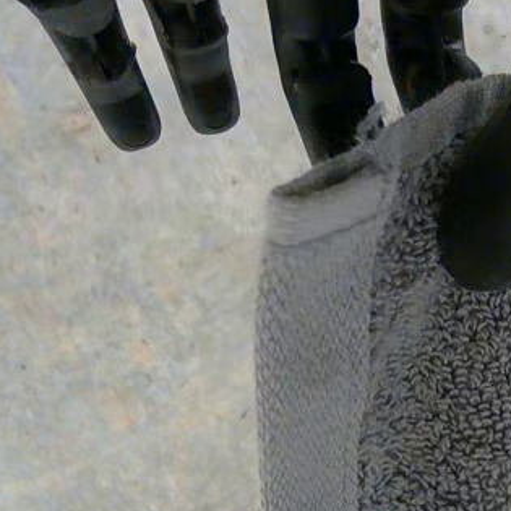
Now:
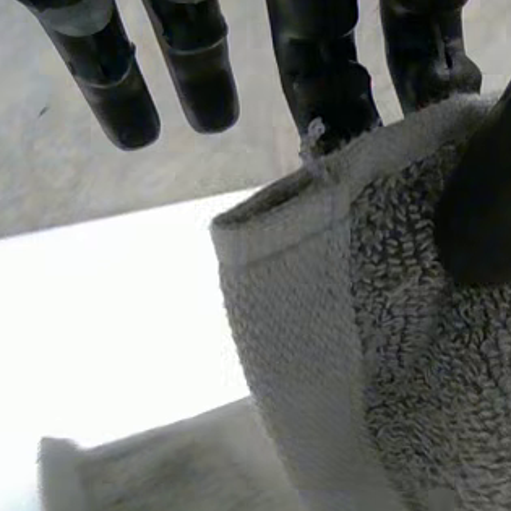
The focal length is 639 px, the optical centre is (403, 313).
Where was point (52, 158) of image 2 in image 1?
[255, 452]
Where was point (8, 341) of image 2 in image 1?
out of view
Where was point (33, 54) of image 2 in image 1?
[231, 371]
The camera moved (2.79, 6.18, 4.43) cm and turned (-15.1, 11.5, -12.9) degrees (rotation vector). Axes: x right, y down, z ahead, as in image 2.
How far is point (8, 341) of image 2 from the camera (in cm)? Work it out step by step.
Match in image 1: out of view, so can't triangulate
Estimated depth ≈ 38.9 cm
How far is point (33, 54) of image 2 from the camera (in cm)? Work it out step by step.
Match in image 1: (231, 371)
Lens distortion: too large to triangulate
Estimated depth ≈ 52.6 cm
